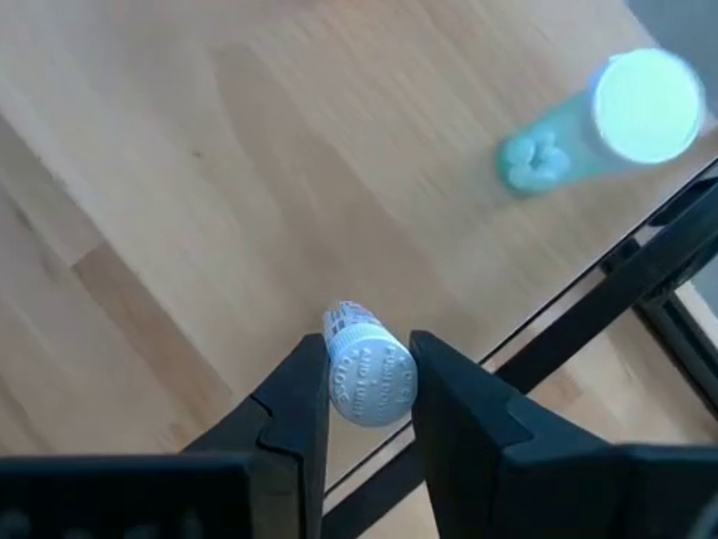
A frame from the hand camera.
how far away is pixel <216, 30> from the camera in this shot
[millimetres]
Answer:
164 millimetres
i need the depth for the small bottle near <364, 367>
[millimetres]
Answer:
95 millimetres
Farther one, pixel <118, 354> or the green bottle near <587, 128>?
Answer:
pixel <118, 354>
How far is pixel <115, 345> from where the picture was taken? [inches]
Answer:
11.9 inches
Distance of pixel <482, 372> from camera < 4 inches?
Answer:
yep
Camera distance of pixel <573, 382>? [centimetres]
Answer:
33.9 centimetres
